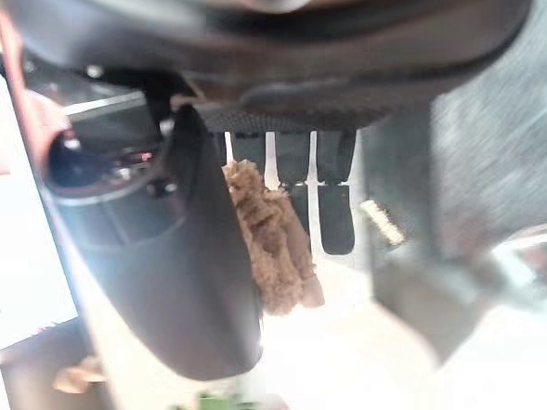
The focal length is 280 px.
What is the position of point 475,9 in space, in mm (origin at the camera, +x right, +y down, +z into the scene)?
(30, -30, 44)

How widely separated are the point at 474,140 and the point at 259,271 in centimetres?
19.3

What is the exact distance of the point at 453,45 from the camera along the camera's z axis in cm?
5.0

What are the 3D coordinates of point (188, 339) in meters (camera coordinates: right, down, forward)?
(-0.025, 0.040, 0.083)

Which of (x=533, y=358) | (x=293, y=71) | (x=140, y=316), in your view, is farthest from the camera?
(x=533, y=358)

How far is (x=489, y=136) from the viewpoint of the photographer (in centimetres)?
19.8

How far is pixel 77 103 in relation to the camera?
0.057 metres

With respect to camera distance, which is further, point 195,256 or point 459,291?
point 459,291

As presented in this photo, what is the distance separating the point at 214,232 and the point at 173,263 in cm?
1.2

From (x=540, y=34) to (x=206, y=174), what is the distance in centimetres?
21.4

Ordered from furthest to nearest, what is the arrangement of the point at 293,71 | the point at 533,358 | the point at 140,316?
the point at 533,358
the point at 140,316
the point at 293,71

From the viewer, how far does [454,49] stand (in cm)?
5.1

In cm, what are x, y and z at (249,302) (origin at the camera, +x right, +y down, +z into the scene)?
(-0.8, 3.1, 8.9)

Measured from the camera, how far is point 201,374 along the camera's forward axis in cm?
9.8

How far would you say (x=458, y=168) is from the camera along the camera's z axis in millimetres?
219

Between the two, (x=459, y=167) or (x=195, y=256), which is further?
(x=459, y=167)

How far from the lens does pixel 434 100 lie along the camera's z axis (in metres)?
0.217

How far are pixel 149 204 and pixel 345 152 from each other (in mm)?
94

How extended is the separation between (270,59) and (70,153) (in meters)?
0.049

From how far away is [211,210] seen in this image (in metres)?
0.068

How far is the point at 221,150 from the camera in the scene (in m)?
0.131

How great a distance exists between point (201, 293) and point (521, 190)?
0.222 meters
